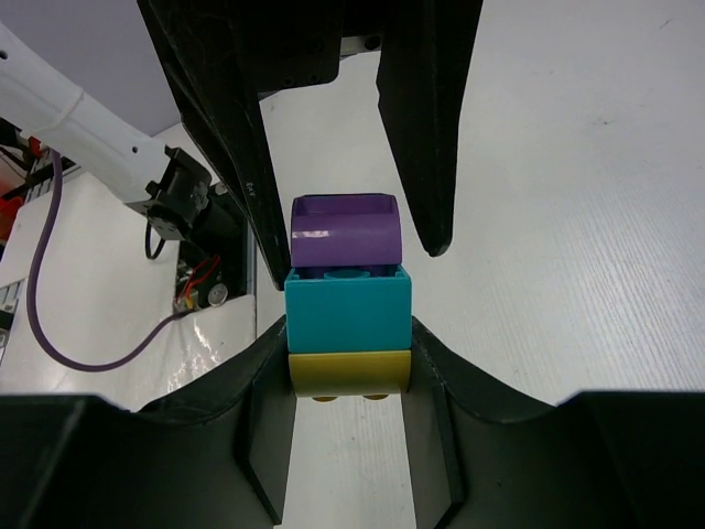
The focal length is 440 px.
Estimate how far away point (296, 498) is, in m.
0.39
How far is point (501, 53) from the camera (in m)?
0.52
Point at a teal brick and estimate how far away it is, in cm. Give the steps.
Position in the image: (348, 311)
Endpoints: (286, 311), (409, 307)
Size in the image = √((409 - 286)² + (311 - 307)²) = 123 px
Real size ≈ 3.1 cm
Distance = focal length · real size / size in the image = 440 · 3.1 / 123 = 11.1 cm
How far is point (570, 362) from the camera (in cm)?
34.8
